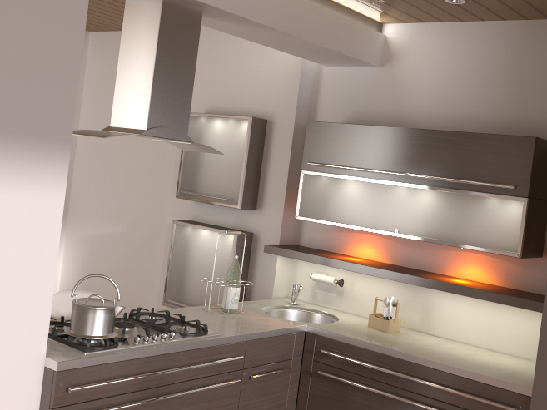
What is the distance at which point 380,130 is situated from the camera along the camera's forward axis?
4.10m

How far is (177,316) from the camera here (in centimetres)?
389

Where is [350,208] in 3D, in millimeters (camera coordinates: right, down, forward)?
(439, 18, 4219)

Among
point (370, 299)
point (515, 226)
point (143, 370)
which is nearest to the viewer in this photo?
point (143, 370)

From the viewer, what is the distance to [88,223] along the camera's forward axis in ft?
20.3

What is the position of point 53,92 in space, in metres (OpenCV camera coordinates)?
(-0.82, -0.42, 2.75)

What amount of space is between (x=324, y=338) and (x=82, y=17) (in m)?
2.11

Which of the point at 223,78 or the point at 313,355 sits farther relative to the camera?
the point at 223,78

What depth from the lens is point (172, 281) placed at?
5099 mm

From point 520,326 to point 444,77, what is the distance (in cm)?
145

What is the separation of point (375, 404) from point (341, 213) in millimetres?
1084

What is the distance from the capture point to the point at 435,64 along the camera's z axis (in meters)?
4.25

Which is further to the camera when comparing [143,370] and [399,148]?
[399,148]

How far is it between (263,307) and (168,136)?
1508 mm

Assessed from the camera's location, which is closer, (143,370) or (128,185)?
(143,370)

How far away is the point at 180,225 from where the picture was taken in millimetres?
5075

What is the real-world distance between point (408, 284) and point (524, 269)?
70 cm

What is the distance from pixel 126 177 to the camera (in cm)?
592

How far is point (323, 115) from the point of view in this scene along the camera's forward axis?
4739 mm

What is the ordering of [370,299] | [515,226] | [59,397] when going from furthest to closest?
[370,299] → [515,226] → [59,397]

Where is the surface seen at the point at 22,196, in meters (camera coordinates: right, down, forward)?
(-0.91, -0.03, 2.71)

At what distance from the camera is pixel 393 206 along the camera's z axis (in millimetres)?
4041

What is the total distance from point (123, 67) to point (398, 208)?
165cm
